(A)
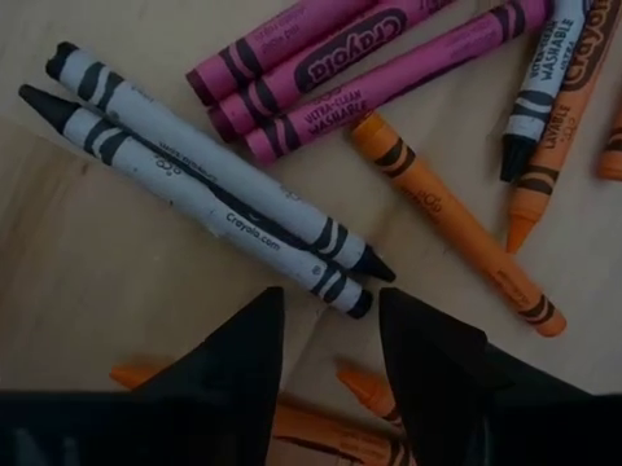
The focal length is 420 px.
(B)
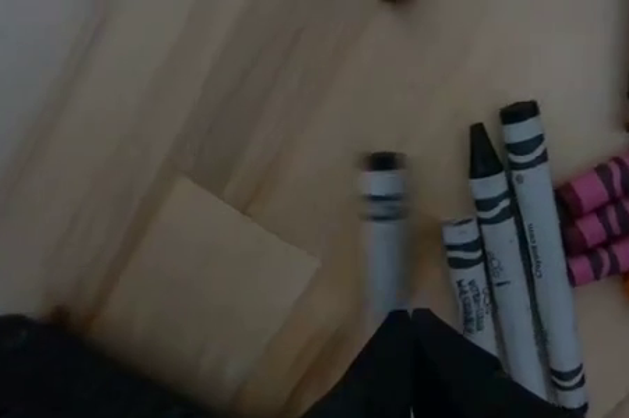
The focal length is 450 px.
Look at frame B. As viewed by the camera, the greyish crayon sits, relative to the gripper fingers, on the right.
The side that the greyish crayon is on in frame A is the left.
